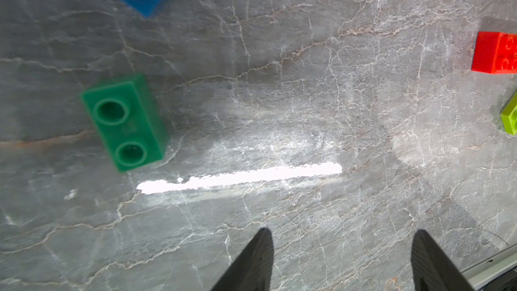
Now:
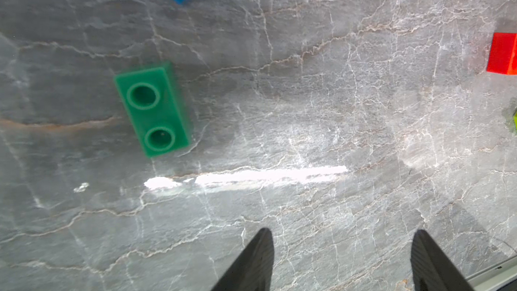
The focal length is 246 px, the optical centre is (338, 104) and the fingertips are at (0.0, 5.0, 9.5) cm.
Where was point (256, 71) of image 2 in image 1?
[233, 79]
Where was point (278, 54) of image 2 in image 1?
[256, 62]
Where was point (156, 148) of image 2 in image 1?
[127, 163]
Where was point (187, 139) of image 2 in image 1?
[162, 152]
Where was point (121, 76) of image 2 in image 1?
[88, 92]
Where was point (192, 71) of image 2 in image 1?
[167, 82]
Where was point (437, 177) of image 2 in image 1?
[425, 176]
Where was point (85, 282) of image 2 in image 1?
out of view
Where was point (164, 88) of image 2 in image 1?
[134, 102]
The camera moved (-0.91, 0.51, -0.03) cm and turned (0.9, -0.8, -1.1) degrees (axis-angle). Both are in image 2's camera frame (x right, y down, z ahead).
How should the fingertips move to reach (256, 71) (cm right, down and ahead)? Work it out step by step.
Match in image 1: (233, 79)
Lens distortion: small
Corrected for the turn = (233, 79) rotated by (-0.9, 0.8, 1.1) degrees = (238, 81)
Disparity in x = 238 − 256 = -18 px
Pixels from centre = 238 − 338 = -100 px
Depth = (focal length × move right − pixels from centre × move ahead) / disparity = (246 × (-0.91) − (-100) × (-0.03)) / (-18) = (-223.86 − 3) / (-18) = -226.86 / (-18) = 12.6 cm
Right of the camera = (x − centre x) × depth / focal length = (256 − 338) × 12.6 / 246 = -4.2 cm
Down from the camera = (y − centre y) × depth / focal length = (71 − 104) × 12.6 / 246 = -1.7 cm
From the fingertips = (right, down, depth) − fingertips = (-4.2, -1.7, 12.6) − (0.0, 5.0, 9.5) = (-4.2, -6.7, 3.1) cm
Between the fingers? no
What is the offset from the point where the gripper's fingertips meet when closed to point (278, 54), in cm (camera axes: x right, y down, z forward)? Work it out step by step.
Match in image 1: (256, 62)
Lens distortion: small
Corrected for the turn = (256, 62) rotated by (-0.9, 0.8, 1.1) degrees = (261, 65)
Disparity in x = 261 − 278 = -17 px
Pixels from centre = 261 − 338 = -77 px
Depth = (focal length × move right − pixels from centre × move ahead) / disparity = (246 × (-0.91) − (-77) × (-0.03)) / (-17) = (-223.86 − 2.31) / (-17) = -226.17 / (-17) = 13.3 cm
Right of the camera ≈ -3.2 cm
Down from the camera ≈ -2.5 cm
From the fingertips = (right, down, depth) − fingertips = (-3.2, -2.5, 13.3) − (0.0, 5.0, 9.5) = (-3.2, -7.5, 3.8) cm
Between the fingers? no
